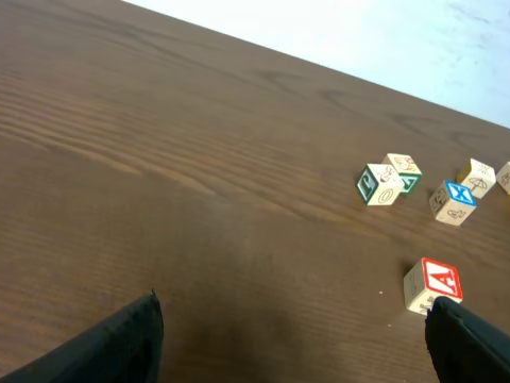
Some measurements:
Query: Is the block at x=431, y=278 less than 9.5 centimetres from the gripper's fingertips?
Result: no
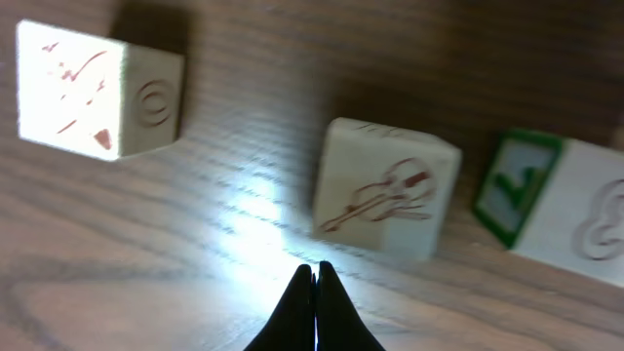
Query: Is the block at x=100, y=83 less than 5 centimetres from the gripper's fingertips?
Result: no
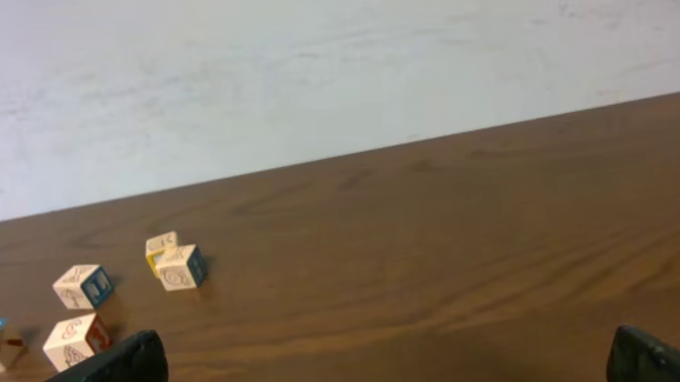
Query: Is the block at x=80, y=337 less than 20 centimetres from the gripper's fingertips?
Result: no
